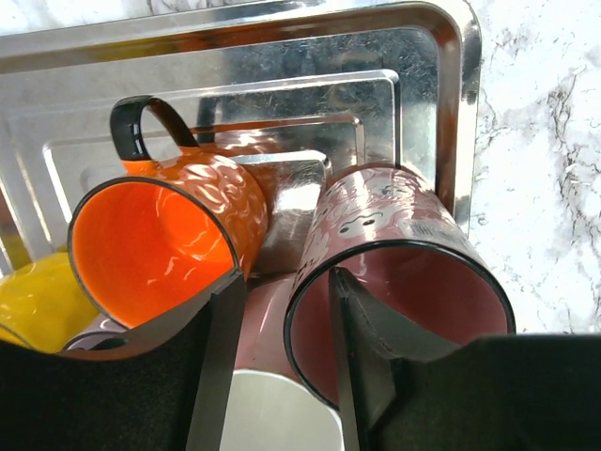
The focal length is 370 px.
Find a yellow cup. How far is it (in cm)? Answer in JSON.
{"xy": [47, 309], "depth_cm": 22.7}
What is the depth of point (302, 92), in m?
0.222
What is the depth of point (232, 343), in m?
0.116
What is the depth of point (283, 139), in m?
0.234
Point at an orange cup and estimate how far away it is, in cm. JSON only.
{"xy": [163, 227], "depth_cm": 25.2}
